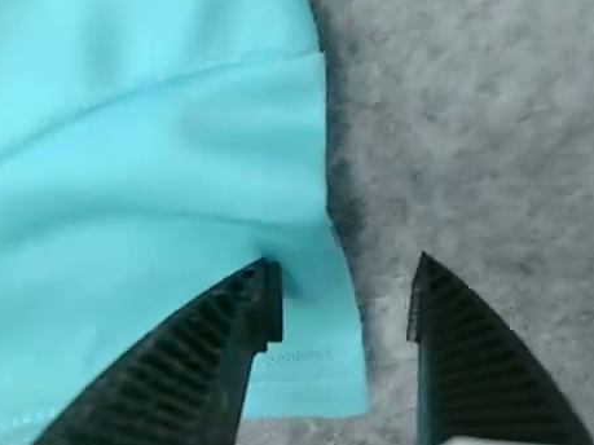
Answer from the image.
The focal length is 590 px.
lens-to-surface at (378, 3) distance	12.0 cm.
range to the surface at (260, 26)	12.0 cm.
the surface at (260, 26) distance from the surface at (378, 3)	2.5 cm.
